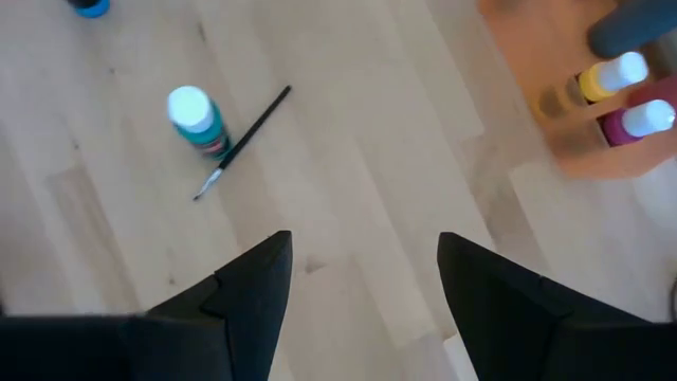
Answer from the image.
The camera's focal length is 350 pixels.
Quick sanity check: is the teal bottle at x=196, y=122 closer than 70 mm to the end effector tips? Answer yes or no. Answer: no
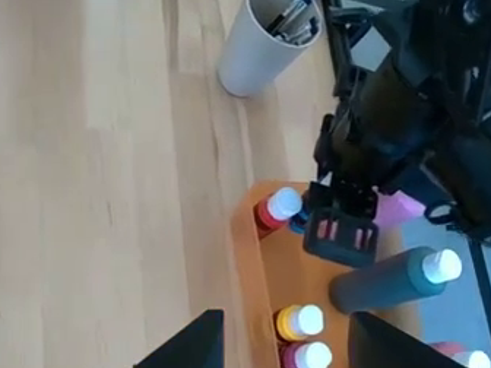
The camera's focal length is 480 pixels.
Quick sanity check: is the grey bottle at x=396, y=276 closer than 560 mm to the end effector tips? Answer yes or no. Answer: yes
